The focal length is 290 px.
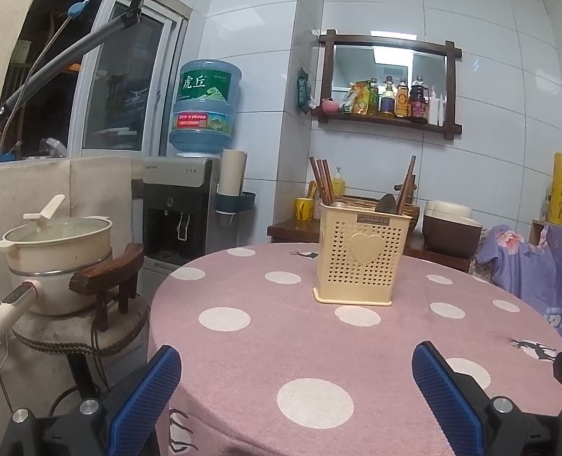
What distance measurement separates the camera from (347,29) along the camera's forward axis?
1355 mm

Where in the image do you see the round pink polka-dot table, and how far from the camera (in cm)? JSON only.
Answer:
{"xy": [296, 351], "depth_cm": 30.9}

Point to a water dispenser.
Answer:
(183, 211)

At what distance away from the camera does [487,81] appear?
1.115m

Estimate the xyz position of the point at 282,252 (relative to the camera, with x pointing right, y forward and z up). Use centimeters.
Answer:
(0.4, 76.2, -6.4)

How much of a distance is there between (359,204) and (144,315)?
32.17 inches

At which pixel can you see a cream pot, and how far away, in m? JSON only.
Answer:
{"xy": [56, 249], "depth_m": 0.431}

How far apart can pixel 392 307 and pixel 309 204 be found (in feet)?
3.222

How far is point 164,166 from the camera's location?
3.363ft

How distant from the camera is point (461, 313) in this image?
16.89 inches

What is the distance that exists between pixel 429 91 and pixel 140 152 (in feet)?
4.517

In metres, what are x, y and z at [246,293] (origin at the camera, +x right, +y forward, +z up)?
(-0.058, 0.471, -0.109)

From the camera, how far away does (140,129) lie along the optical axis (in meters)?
1.113

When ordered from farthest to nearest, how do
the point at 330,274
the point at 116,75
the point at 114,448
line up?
1. the point at 116,75
2. the point at 330,274
3. the point at 114,448

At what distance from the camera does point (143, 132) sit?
1.114 meters

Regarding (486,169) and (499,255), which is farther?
(486,169)

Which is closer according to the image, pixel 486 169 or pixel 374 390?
pixel 374 390

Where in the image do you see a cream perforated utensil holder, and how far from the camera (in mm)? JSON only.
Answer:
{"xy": [356, 254], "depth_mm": 439}

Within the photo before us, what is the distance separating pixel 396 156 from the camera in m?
1.374

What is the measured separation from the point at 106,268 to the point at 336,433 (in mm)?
477

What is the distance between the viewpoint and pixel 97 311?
0.474 metres
